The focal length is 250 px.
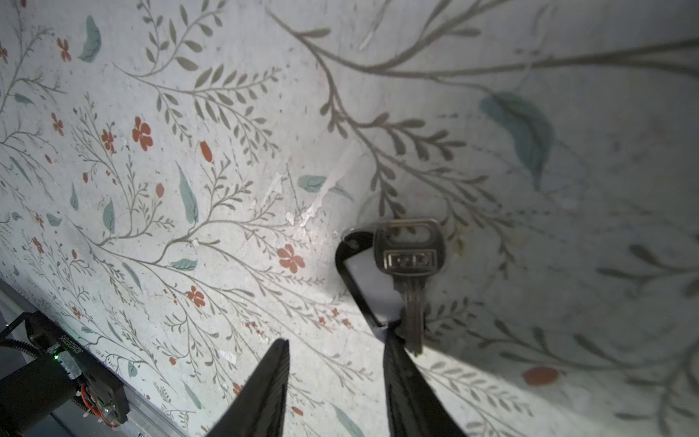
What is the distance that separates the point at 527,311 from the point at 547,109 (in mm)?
58

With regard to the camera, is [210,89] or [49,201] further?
[49,201]

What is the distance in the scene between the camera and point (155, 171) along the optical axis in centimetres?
13.8

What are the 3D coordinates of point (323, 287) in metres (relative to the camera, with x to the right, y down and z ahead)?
(-0.006, 0.032, 0.112)

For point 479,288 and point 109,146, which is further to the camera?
point 109,146

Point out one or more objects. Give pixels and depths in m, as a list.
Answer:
- black key tag [355,279]: 0.101 m
- silver key [410,260]: 0.086 m

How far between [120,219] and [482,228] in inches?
8.58

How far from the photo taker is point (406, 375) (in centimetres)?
7.5

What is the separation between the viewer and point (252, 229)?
0.120 metres

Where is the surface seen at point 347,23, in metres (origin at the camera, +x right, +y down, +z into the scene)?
(0.003, -0.055, 0.076)

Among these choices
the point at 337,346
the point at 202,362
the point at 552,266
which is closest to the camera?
the point at 552,266

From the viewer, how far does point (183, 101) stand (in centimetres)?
11.4

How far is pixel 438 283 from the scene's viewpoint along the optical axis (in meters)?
0.089

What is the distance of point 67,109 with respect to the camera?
15.7cm

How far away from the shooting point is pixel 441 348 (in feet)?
0.317

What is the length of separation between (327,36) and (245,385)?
0.103 m

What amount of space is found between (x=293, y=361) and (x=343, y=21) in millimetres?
150

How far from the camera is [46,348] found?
1.040 feet
